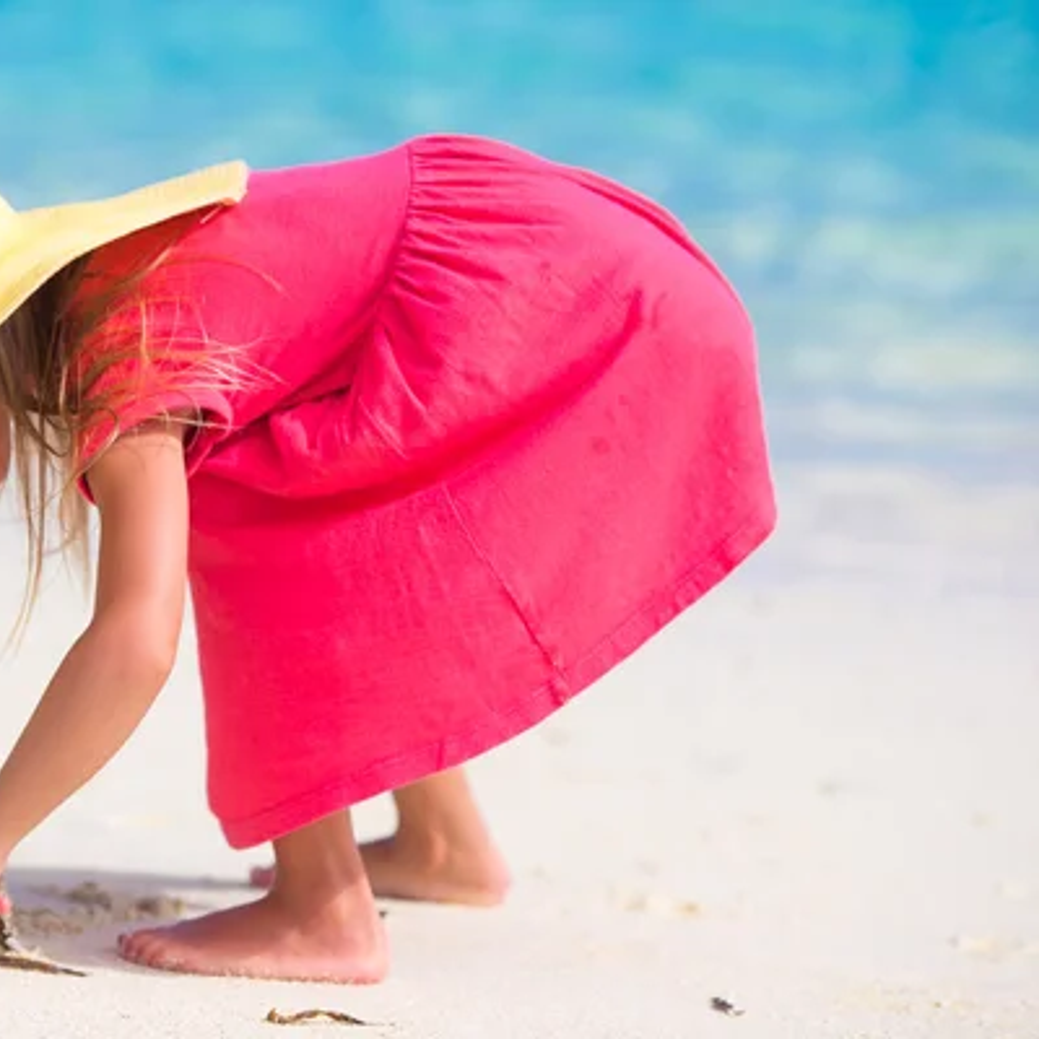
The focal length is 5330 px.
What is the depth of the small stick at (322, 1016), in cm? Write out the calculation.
Opposite edges: (264, 1018), (365, 1020)
Real size ≈ 5.8 cm
Apparent size = √((365 − 264)² + (1020 − 1018)²) = 101 px
Depth = focal length × real size ÷ apparent size = 5330 × 5.8 ÷ 101 = 306.1 cm
